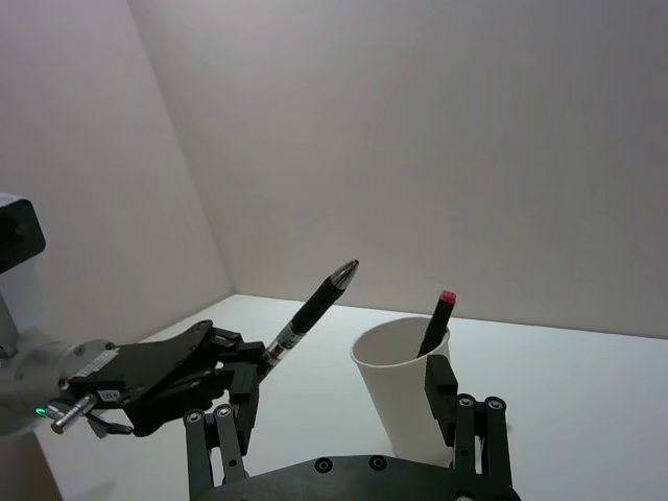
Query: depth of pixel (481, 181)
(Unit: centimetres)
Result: 50.7 cm
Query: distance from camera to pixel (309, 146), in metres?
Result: 0.685 m
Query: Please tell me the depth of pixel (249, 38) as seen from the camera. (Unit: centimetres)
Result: 68.3 cm
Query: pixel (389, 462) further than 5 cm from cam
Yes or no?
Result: Yes
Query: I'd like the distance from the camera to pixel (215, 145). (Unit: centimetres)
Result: 87.7 cm
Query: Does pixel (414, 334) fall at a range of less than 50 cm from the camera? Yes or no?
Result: Yes
